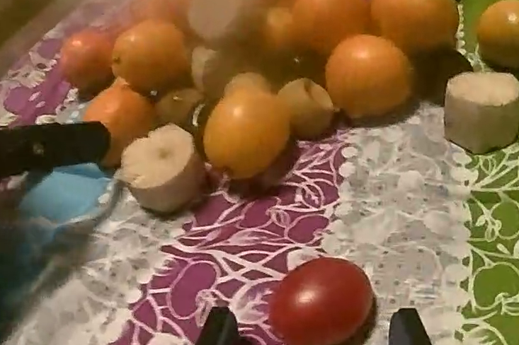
Would you mind estimating how wide the small red cherry tomato near <322, 302> is? Use a full sentence.
Answer: The physical width of the small red cherry tomato near <322, 302> comes out to 30 mm.
